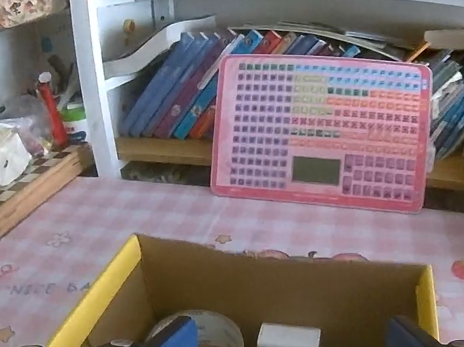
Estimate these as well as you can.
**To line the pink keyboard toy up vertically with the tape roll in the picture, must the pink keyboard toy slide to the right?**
No.

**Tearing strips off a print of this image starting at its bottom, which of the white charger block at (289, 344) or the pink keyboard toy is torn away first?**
The white charger block.

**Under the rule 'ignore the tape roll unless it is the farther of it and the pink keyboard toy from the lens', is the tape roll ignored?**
Yes.

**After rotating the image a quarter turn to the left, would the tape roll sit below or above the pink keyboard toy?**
Below.

